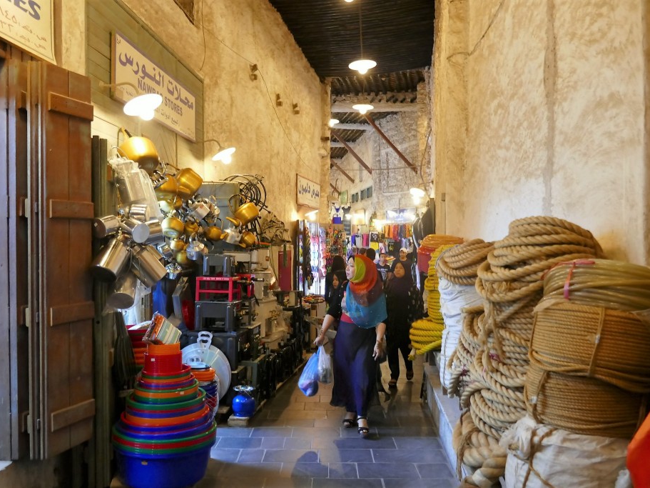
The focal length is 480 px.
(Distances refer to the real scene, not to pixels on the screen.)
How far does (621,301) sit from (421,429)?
3296 millimetres

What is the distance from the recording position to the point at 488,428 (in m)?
2.24

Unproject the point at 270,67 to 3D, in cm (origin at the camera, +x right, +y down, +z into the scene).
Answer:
(-93, -300, 818)

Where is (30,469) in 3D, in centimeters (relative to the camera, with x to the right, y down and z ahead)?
(-167, 127, 272)

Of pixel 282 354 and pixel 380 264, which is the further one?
pixel 380 264

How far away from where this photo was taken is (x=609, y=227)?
2222 mm

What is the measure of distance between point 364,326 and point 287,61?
6195 millimetres

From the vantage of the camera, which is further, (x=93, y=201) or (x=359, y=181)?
(x=359, y=181)

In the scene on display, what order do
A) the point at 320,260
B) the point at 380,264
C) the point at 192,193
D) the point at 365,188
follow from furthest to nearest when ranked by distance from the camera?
the point at 365,188 > the point at 320,260 > the point at 380,264 > the point at 192,193

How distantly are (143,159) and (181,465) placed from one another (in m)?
2.13

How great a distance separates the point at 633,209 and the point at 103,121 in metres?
3.50

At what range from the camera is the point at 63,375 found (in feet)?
8.95

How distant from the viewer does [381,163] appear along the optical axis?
17461 millimetres

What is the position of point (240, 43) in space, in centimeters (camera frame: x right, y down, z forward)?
(-120, -285, 684)

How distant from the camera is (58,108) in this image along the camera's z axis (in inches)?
105

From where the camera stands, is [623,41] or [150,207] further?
[150,207]

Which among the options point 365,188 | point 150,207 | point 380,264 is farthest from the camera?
point 365,188

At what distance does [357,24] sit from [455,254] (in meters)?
6.80

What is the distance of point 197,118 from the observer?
5.51 m

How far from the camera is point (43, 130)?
261 cm

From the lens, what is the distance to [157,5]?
15.2ft

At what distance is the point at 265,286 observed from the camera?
576 cm

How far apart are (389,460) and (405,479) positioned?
354mm
